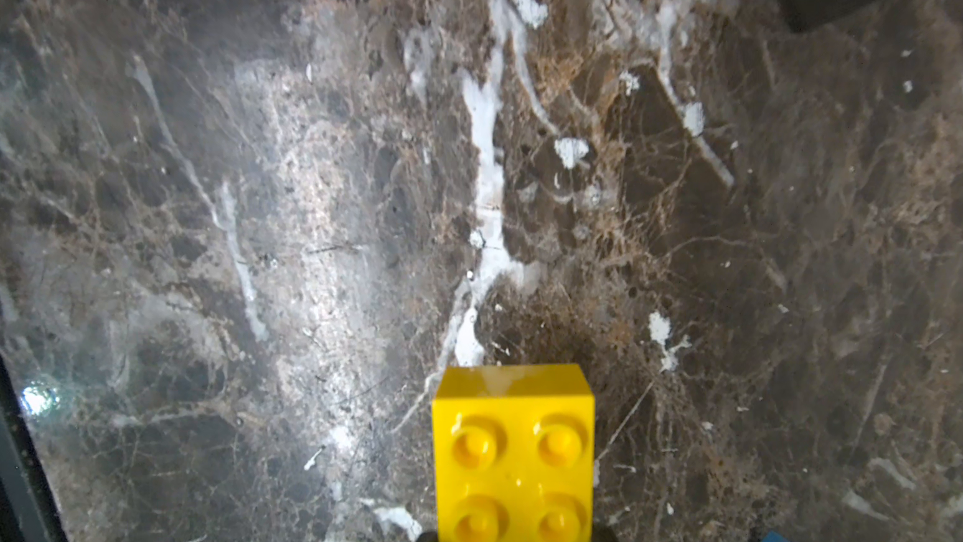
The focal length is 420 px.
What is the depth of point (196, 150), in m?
0.126
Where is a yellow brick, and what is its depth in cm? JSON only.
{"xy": [514, 416], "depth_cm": 8.2}
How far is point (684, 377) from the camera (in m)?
0.150
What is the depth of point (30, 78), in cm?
11.9
